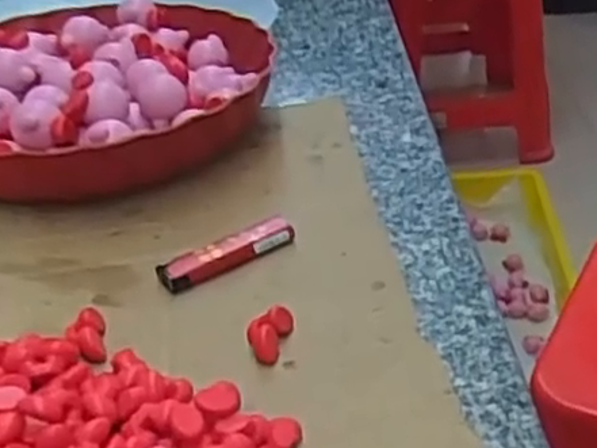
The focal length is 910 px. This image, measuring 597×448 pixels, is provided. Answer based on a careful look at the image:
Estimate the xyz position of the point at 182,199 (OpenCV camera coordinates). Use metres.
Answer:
(-0.067, -0.014, 0.563)

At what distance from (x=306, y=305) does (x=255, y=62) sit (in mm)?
223

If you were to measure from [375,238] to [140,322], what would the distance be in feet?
0.460

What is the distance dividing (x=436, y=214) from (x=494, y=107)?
1.614m

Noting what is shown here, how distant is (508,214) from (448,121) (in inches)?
11.65

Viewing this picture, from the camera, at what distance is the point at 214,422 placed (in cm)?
39.7

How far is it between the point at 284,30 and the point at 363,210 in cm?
28.9

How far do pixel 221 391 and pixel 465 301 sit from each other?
14.4 centimetres

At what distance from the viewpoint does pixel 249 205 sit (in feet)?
1.856

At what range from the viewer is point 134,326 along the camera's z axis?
47.5 centimetres

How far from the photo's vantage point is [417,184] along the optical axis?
57.5 centimetres

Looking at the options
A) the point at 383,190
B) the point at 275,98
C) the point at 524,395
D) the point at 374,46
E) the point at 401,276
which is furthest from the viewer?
the point at 374,46

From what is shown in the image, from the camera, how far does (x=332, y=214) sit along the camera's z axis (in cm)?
55.1

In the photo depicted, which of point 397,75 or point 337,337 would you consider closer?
point 337,337

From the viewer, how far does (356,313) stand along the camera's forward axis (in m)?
0.469

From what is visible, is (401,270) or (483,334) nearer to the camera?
(483,334)

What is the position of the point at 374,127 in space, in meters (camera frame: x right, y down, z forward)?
(0.055, -0.067, 0.642)

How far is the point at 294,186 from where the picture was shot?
581 millimetres

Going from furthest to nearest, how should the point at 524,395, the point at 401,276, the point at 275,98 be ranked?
the point at 275,98, the point at 401,276, the point at 524,395

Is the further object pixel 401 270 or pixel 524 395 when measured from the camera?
pixel 401 270

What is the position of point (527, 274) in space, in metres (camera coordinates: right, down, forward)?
(0.433, 0.095, 1.677)

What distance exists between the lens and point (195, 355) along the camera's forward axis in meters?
0.454

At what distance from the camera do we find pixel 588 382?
74.7 centimetres
